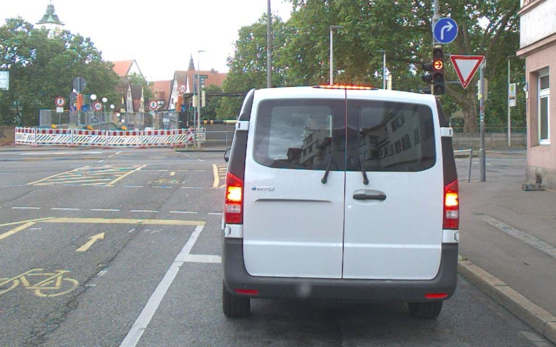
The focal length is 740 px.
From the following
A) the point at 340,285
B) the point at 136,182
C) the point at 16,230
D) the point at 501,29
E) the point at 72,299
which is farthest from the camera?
the point at 501,29

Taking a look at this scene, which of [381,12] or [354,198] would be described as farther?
[381,12]

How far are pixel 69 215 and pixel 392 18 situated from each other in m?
31.6

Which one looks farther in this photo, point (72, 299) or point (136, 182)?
point (136, 182)

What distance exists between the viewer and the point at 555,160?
671 inches

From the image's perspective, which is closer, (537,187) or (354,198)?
(354,198)

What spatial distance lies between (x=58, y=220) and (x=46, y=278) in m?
4.40

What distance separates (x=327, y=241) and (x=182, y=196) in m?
11.0

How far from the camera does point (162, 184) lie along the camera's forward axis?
1860cm

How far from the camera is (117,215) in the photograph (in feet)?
41.9

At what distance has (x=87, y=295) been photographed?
7.10 meters

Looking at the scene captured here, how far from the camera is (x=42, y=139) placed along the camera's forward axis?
45753mm

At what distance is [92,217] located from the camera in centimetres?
1236

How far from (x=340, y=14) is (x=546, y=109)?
24908 millimetres

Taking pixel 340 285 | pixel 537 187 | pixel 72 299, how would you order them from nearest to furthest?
pixel 340 285 < pixel 72 299 < pixel 537 187

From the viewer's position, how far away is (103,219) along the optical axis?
12.1 metres

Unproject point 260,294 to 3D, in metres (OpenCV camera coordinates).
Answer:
(-0.12, 0.81, 5.18)

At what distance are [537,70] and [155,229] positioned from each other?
11.4 m

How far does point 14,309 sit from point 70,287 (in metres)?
0.86

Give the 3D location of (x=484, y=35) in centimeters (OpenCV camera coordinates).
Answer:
(1381, -881, 4845)

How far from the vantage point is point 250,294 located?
17.4 ft

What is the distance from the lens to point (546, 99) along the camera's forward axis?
61.8 feet

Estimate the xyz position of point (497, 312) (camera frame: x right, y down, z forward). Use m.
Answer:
(1.99, 1.19, 6.63)
